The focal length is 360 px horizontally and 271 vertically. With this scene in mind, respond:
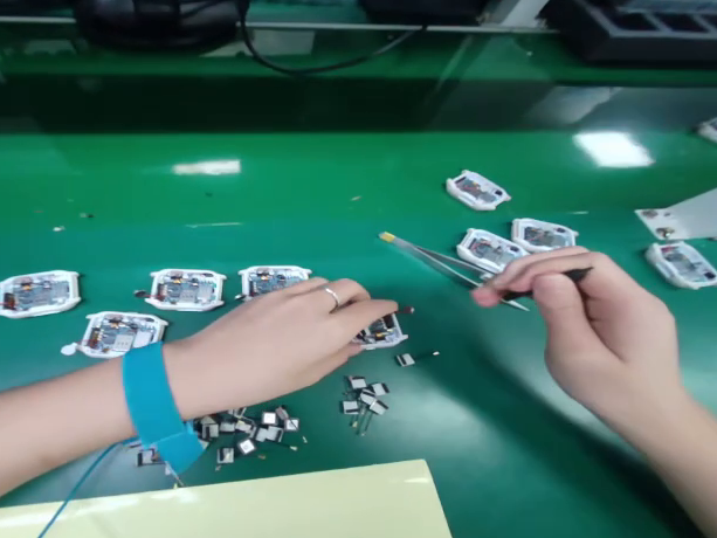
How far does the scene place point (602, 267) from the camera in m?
0.20

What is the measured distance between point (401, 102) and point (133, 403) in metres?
0.74

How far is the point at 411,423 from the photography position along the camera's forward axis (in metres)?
0.25

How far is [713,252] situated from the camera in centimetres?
40.9

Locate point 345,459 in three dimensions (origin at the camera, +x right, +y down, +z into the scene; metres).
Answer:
(-0.011, 0.145, 0.223)

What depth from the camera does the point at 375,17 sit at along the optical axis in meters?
0.47

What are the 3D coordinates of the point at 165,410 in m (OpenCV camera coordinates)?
(-0.084, 0.082, 0.147)

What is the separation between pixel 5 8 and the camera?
0.30 metres

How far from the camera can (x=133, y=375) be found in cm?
14.8

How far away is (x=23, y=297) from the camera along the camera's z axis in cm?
19.2

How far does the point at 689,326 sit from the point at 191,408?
372mm

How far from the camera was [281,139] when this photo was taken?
68.0cm

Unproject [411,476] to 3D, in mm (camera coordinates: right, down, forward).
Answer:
(25, 154, 230)

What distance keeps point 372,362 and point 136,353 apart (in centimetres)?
15.4

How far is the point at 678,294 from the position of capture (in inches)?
14.57
